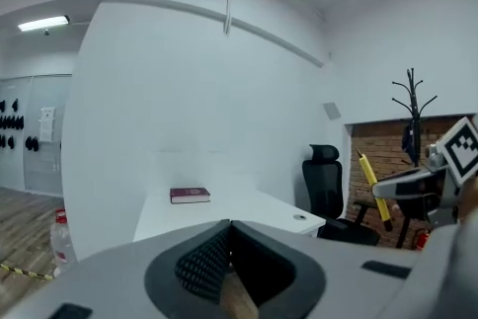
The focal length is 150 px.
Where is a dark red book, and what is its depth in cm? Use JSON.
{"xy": [190, 195], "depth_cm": 82.6}
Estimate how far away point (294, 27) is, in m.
1.348
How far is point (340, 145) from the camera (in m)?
1.487
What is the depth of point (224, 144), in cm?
106.1
